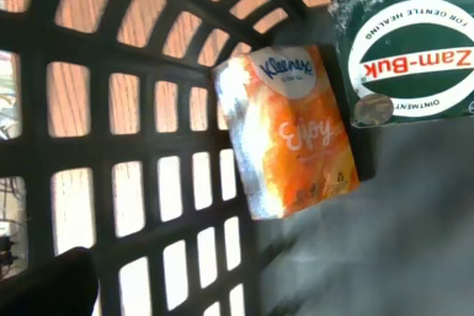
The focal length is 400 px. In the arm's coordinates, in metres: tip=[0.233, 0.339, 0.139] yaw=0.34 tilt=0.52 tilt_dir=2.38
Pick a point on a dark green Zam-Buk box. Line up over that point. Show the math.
Dark green Zam-Buk box: pixel (419, 19)
Spot straight below the gripper: (341, 196)
Offset right in the picture ≈ 0.035 m
Offset up in the picture ≈ 0.078 m
Picture right, in the arm's axes = (cos(yaw), sin(yaw)) = (cos(0.34), sin(0.34)) = (0.943, 0.333)
Picture up, in the arm's axes = (-sin(yaw), cos(yaw)) = (-0.333, 0.943)
Move = offset right × picture right + offset up × picture up = 0.035 × (0.943, 0.333) + 0.078 × (-0.333, 0.943) = (0.007, 0.085) m
Target = tip + move = (0.233, 0.339) + (0.007, 0.085) = (0.240, 0.424) m
Distance to move = √(0.007² + 0.085²) = 0.085 m
Lined up already (within 0.02 m)? 0.085 ≥ 0.02, so no
